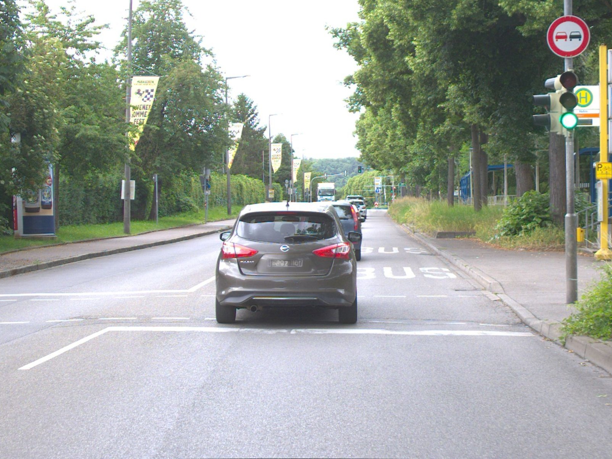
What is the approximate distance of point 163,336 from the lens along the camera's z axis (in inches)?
585

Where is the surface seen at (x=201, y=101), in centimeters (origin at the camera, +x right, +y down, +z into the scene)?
(-610, -739, 7630)

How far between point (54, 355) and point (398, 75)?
105 feet

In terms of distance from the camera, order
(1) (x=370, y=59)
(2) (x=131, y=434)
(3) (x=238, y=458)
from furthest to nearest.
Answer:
(1) (x=370, y=59) → (2) (x=131, y=434) → (3) (x=238, y=458)

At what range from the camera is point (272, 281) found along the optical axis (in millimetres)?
15360

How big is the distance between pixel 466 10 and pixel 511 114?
20.1ft

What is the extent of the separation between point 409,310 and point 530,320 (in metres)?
2.05

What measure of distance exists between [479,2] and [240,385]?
878 inches

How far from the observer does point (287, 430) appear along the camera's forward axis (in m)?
8.90

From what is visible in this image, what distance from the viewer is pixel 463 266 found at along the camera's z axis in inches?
1186

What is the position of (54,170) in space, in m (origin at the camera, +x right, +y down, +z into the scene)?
(-7.94, -1.85, 41.32)

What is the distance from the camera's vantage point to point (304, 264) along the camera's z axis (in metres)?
15.3

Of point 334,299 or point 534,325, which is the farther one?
point 534,325

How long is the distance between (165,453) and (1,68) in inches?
929

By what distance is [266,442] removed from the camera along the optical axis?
849 centimetres

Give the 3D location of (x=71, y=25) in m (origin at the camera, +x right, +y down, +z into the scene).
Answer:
(-9.20, -7.96, 51.21)

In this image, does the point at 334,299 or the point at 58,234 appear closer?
the point at 334,299

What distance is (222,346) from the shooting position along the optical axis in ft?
46.1

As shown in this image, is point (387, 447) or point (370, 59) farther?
point (370, 59)

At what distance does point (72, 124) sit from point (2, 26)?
845cm

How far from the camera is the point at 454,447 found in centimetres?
840

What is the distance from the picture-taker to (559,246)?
3485 cm

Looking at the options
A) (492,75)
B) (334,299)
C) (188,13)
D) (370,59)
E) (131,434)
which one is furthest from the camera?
(188,13)
